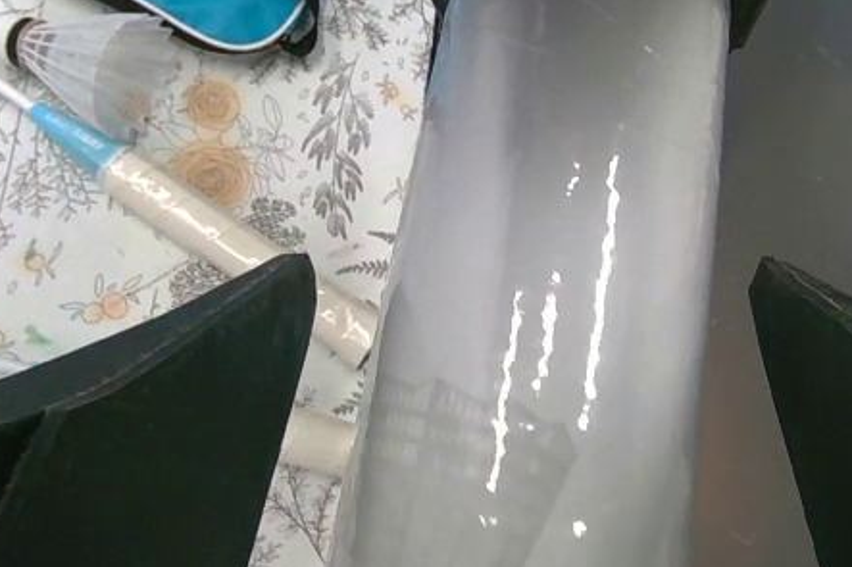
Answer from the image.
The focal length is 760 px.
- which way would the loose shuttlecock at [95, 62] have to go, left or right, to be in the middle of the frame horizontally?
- right
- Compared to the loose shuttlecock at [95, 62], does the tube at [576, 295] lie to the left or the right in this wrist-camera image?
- right
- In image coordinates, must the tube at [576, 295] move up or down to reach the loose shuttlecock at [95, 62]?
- up
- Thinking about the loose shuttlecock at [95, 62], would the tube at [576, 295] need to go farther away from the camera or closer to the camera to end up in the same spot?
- farther
